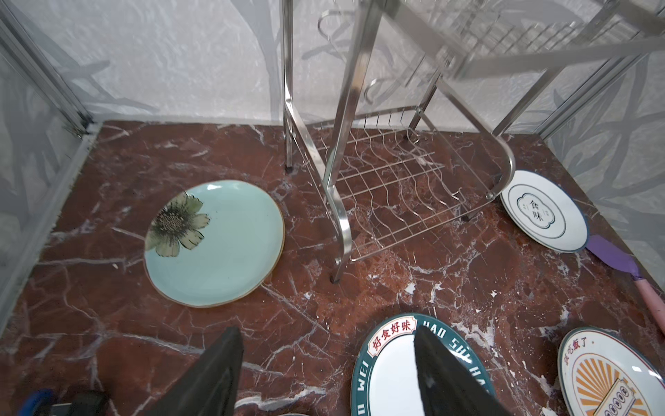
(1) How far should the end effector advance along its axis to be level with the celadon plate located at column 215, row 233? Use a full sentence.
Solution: The remaining forward travel before the fingers are even with the celadon plate located at column 215, row 233 is 26.2 centimeters.
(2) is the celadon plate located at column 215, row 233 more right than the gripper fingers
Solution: no
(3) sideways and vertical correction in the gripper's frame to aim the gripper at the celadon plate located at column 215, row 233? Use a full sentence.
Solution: The in-plane displacement from the gripper axis to the celadon plate located at column 215, row 233 amounts to 18.4 centimeters left and 11.7 centimeters down.
